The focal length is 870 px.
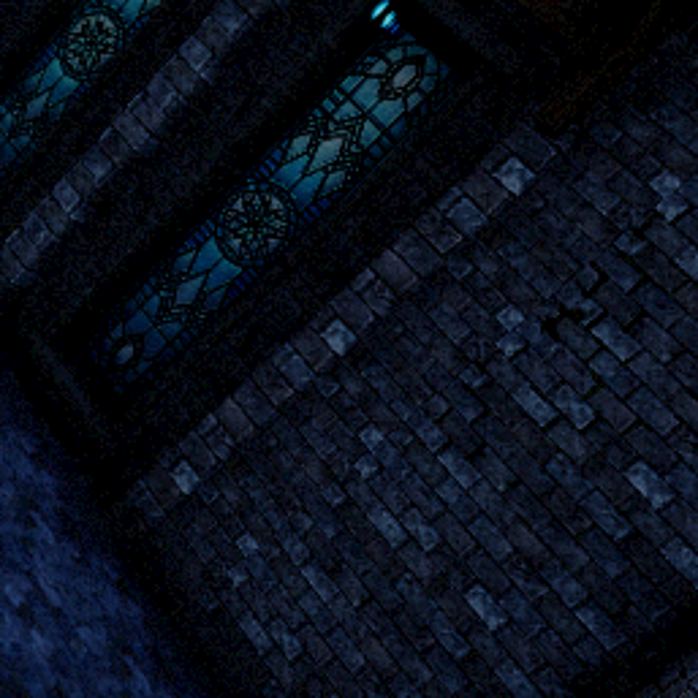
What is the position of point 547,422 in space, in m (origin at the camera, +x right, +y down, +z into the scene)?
(1.47, 0.58, 7.39)

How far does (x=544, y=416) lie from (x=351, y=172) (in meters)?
2.88

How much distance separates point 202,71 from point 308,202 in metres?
1.66

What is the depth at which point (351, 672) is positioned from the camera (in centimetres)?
755

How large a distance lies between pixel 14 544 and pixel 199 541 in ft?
5.99

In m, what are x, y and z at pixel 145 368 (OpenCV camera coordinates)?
(-2.14, 0.20, 8.81)

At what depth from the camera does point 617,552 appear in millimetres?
7179

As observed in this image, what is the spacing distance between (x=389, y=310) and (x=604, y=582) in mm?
2671

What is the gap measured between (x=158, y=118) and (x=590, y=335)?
446 cm

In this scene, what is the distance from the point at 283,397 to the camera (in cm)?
787

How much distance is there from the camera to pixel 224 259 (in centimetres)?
871

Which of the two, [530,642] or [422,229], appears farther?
[422,229]

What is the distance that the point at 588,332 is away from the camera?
24.3 ft

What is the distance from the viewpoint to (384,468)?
7660mm

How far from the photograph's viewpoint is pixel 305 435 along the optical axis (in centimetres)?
785

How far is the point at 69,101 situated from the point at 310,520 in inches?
212

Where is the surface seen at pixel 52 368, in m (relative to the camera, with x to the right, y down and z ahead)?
(-3.09, 0.20, 8.61)

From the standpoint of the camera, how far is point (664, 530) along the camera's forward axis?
712 centimetres

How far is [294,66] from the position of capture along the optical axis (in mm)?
8344
